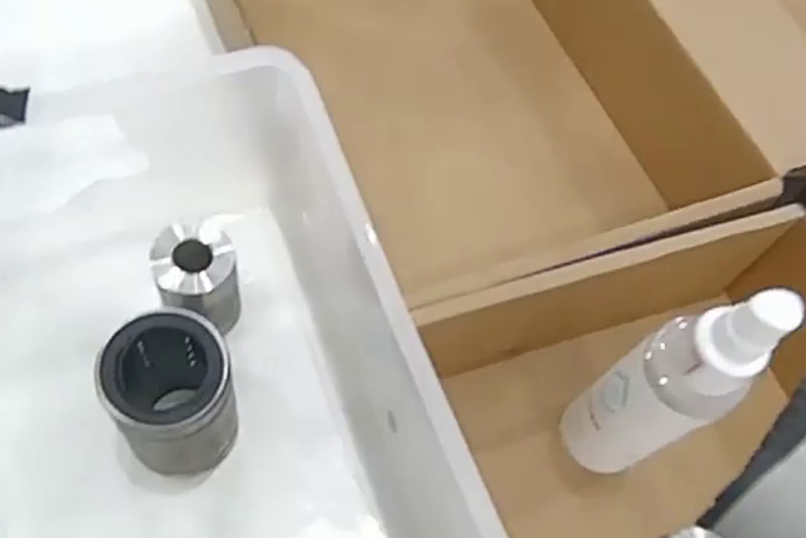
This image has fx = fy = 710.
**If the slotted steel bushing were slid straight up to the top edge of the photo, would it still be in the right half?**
No.

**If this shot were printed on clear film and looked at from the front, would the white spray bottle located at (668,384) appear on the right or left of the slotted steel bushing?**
Right.

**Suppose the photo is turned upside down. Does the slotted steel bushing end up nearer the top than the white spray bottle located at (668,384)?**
No.

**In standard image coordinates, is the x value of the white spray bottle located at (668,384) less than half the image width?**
No.

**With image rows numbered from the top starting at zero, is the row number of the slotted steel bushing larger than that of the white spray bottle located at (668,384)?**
No.

